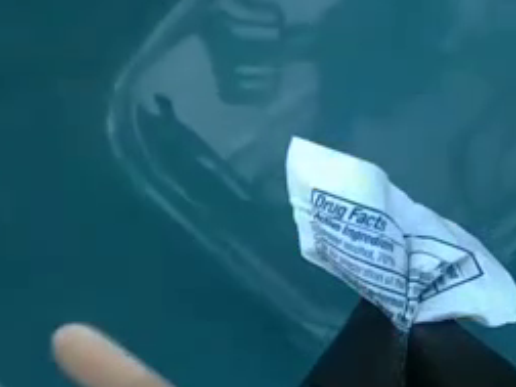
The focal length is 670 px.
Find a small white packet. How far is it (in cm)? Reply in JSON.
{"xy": [381, 242], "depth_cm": 10.1}
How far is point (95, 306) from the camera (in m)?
0.15
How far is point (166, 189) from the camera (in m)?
0.18
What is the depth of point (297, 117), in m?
0.18
